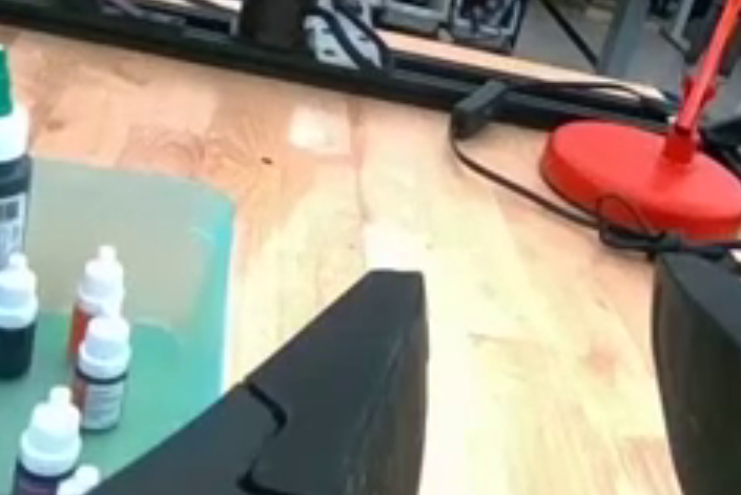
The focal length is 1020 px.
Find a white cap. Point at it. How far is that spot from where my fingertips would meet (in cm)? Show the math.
Where the fingertips would meet: pixel (541, 291), depth ≈ 10.9 cm
White cap: pixel (48, 446), depth ≈ 31.2 cm
Forward = object depth - fingertip depth = 31.2 - 10.9 = 20.3 cm
Right of the fingertips ≈ -13.2 cm
Down from the fingertips ≈ 8.2 cm
Distance = √(forward² + right² + down²) = √(20.3² + (-13.2)² + 8.2²) = 25.6 cm
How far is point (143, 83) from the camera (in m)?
0.670
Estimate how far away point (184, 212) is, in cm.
42.3
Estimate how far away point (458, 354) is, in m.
0.476
